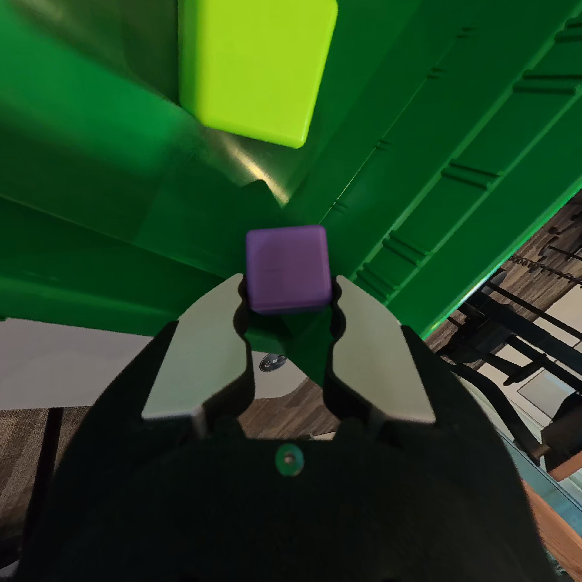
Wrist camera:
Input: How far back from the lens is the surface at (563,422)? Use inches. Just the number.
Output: 55.3
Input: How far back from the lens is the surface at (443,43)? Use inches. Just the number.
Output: 5.6
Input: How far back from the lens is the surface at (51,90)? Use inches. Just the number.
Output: 3.4
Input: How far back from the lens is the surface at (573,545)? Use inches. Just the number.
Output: 56.6
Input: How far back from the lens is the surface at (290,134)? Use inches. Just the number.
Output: 3.5
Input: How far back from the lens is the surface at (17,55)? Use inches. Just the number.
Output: 3.1
